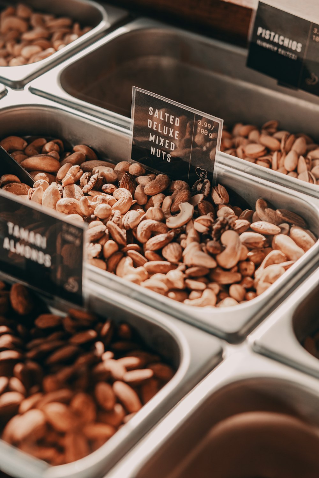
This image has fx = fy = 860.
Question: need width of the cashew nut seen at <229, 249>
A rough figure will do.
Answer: 16 mm.

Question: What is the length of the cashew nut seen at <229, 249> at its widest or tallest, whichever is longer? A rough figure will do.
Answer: 28 mm.

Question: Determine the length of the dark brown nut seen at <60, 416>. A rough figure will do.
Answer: 23 mm.

